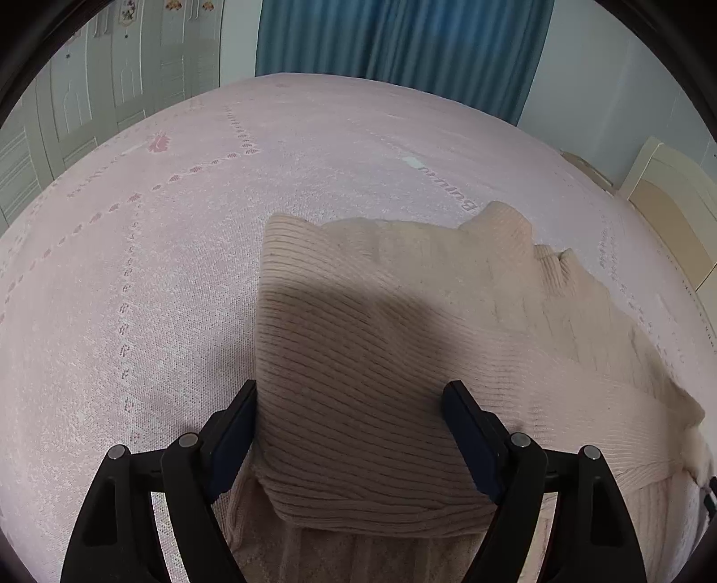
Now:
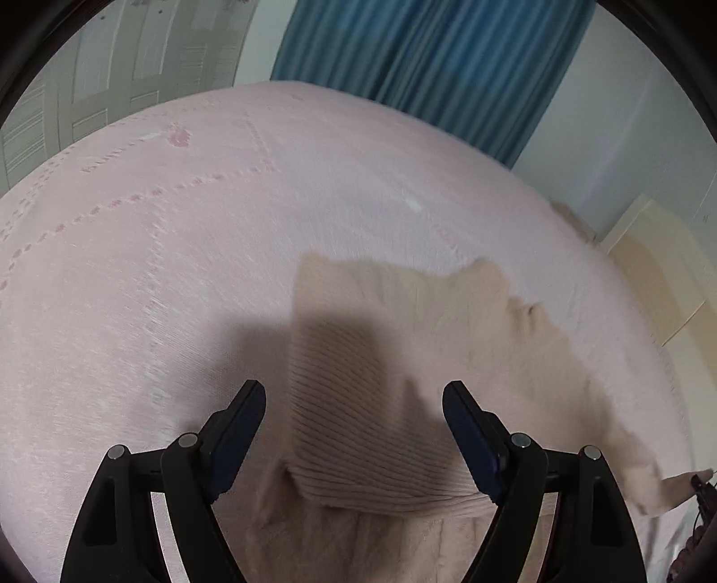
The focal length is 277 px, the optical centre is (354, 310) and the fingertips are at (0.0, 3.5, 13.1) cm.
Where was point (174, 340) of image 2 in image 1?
[144, 340]
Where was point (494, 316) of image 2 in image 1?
[519, 267]
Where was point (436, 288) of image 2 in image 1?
[446, 240]
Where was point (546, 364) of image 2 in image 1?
[587, 317]
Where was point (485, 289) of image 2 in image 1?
[504, 236]
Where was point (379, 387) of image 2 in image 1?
[374, 367]
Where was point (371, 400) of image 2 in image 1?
[362, 384]
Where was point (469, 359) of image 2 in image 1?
[497, 320]
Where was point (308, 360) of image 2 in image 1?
[276, 341]
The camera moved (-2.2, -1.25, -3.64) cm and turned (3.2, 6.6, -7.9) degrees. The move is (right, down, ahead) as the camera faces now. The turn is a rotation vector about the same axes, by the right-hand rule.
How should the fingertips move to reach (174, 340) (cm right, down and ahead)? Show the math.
Match in image 1: (144, 340)
Lens distortion: too large to triangulate
Estimated depth ≈ 14.3 cm
Right of the camera ≈ -11.1 cm
Down from the camera ≈ 1.9 cm
Offset = (right, down, depth) - fingertips = (-11.1, 1.9, 14.3) - (0.0, 3.5, 13.1) = (-11.1, -1.6, 1.2) cm
Is that point where the fingertips would close? no
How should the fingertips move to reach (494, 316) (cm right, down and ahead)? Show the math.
Match in image 1: (519, 267)
Lens distortion: too large to triangulate
Estimated depth ≈ 23.0 cm
Right of the camera ≈ 12.7 cm
Down from the camera ≈ 0.6 cm
Offset = (right, down, depth) - fingertips = (12.7, 0.6, 23.0) - (0.0, 3.5, 13.1) = (12.7, -2.9, 9.9) cm
Is that point where the fingertips would close? no
